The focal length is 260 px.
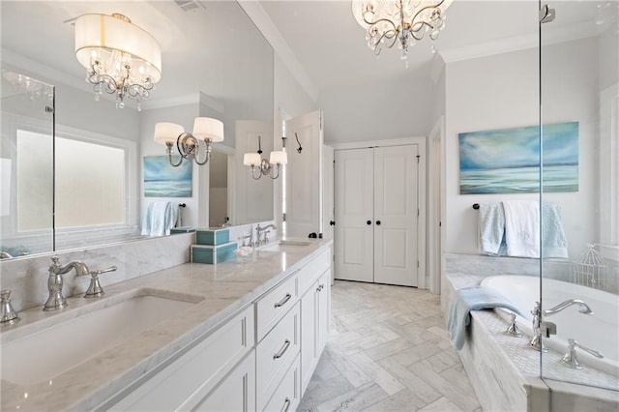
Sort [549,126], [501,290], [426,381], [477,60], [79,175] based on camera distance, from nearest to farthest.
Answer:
[79,175]
[549,126]
[426,381]
[501,290]
[477,60]

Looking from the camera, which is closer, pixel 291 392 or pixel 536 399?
pixel 536 399

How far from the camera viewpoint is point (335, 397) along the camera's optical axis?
1671 mm

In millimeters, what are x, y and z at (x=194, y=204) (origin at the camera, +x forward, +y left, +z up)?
(1478, 648, 8)

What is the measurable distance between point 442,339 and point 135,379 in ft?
8.33

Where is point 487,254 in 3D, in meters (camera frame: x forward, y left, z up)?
(2.61, -1.78, -0.49)

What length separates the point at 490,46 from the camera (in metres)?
2.58

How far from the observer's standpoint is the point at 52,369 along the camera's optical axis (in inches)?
26.6

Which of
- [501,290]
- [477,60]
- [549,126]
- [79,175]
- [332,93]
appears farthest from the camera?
[332,93]

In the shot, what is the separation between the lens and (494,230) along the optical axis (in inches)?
102

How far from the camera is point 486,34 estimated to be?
8.01 feet

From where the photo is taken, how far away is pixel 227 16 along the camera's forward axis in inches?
72.2

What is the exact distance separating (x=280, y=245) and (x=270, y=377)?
1.15 meters

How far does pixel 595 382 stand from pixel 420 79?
10.6 ft

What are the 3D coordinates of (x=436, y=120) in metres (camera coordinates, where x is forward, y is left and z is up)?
(3.19, -1.55, 1.05)

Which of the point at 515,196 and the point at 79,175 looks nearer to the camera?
the point at 79,175

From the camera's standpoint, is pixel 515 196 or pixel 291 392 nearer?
pixel 291 392

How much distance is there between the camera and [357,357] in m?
2.08

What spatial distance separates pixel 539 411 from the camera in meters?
1.05

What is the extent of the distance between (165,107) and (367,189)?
3129 millimetres

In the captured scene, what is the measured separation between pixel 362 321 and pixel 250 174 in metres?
1.86

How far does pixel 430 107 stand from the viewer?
3492mm

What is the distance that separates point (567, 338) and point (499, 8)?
2.43 meters
